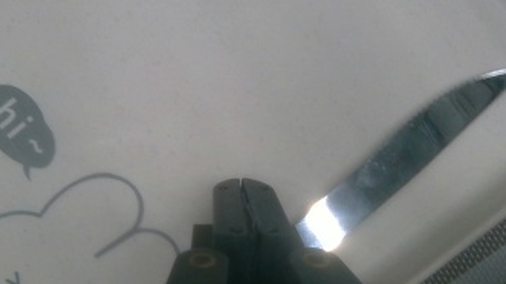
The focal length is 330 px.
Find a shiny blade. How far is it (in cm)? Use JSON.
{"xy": [338, 213], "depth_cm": 9.8}
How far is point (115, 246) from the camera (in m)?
0.11
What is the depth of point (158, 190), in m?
0.12
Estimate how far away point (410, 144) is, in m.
0.12
